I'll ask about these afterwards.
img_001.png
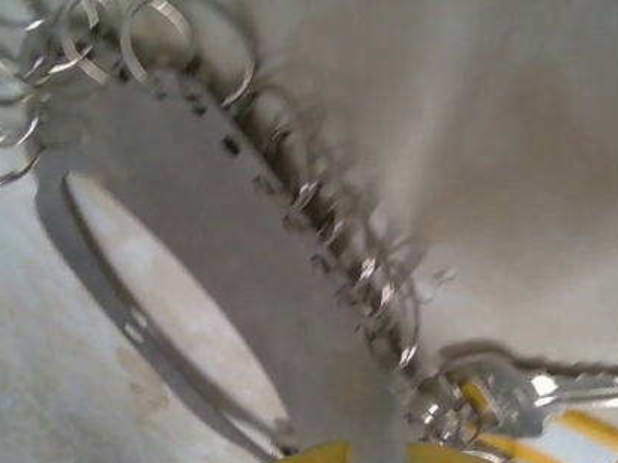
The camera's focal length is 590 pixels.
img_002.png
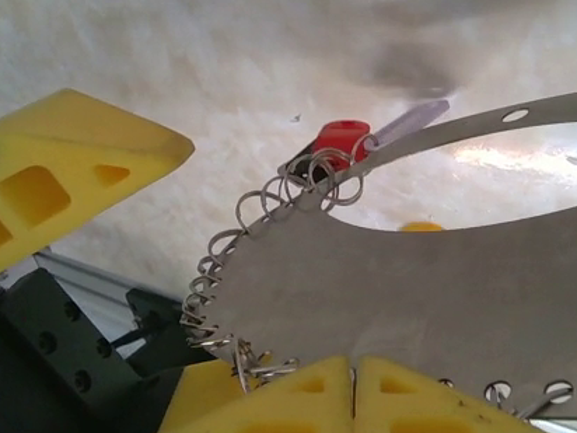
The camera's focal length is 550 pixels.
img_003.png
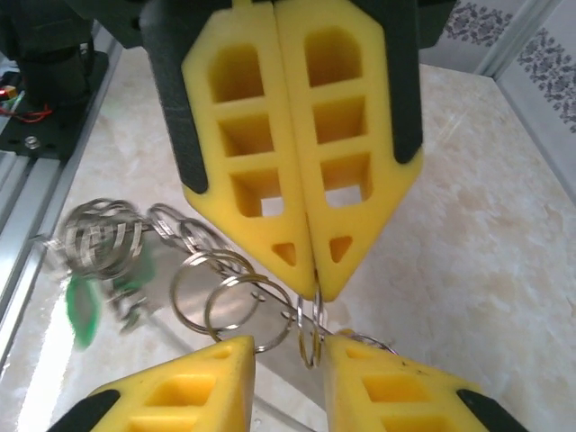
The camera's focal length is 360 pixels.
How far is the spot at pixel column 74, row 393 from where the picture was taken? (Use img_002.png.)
About 17 centimetres.
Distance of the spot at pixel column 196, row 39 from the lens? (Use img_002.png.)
Approximately 33 centimetres.
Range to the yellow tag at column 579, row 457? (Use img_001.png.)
It's 13 centimetres away.
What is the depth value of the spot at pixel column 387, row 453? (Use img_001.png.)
That's 16 centimetres.
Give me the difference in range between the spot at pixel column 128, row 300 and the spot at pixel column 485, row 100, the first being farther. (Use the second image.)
Estimated 35 centimetres.
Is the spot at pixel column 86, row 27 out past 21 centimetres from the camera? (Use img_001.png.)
no
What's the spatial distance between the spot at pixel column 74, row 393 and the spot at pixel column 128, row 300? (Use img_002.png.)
Just about 43 centimetres.
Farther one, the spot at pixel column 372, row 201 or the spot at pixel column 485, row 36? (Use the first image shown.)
The spot at pixel column 372, row 201, it's more distant.
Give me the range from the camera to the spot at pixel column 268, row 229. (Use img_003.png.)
Estimated at 8 centimetres.
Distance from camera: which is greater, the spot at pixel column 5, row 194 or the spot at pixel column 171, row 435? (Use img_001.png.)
That would be the spot at pixel column 171, row 435.
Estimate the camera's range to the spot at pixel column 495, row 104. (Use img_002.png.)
Somewhere near 23 centimetres.
